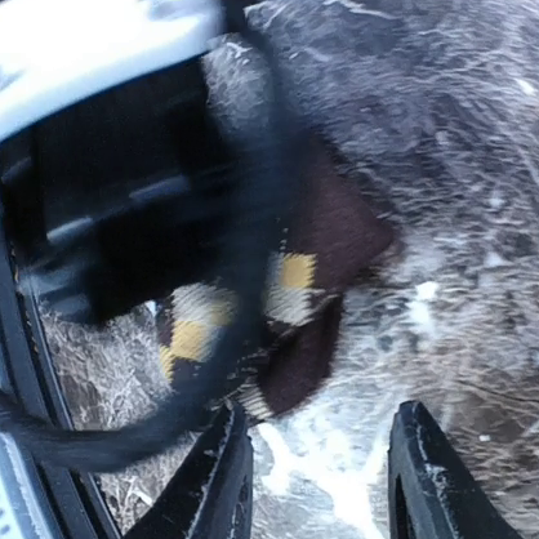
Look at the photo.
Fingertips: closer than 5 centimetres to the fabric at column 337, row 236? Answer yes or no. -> No.
